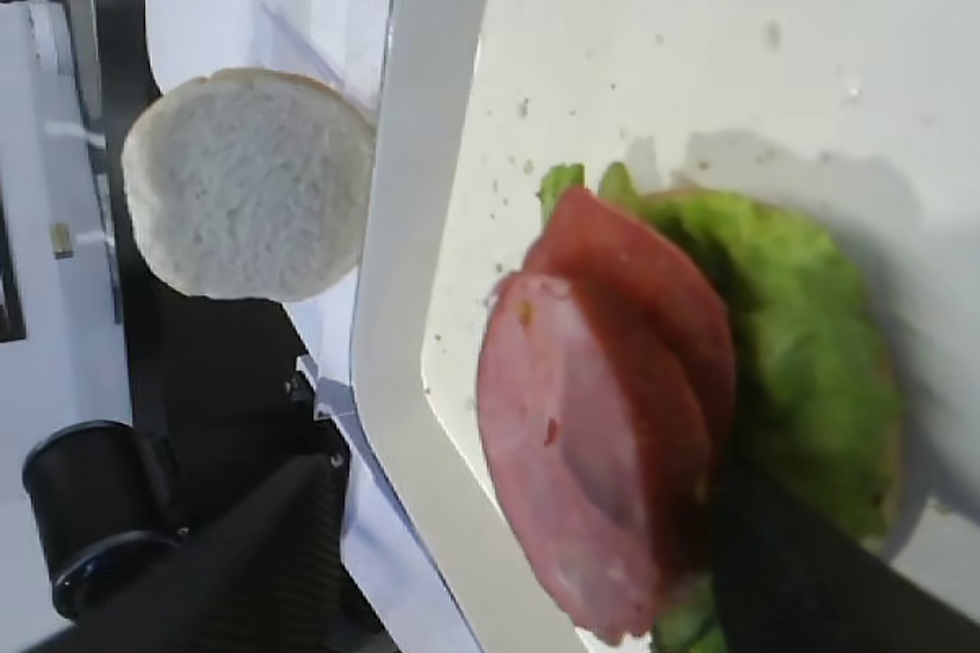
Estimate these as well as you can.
In the wrist camera image, what side-to-side and up-down translation aligns the tool tip with the green leaves at x=799, y=358? Reply in plain English.

4cm to the right and 2cm up, then it's aligned.

